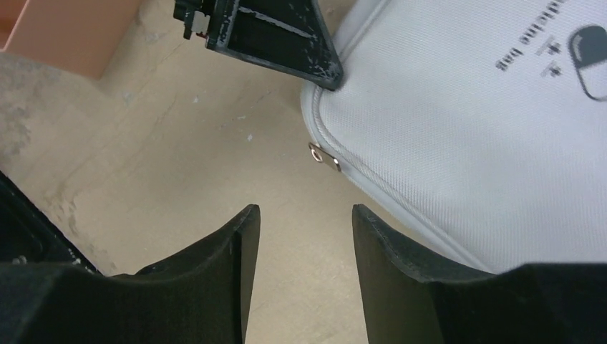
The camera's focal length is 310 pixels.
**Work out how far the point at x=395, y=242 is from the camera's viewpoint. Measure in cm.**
It's roughly 9.4 centimetres from the lens.

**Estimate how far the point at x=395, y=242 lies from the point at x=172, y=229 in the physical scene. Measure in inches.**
They're about 11.4 inches apart.

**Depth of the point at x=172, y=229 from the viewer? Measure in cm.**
The depth is 32.7 centimetres.

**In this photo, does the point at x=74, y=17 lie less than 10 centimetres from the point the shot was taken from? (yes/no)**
no

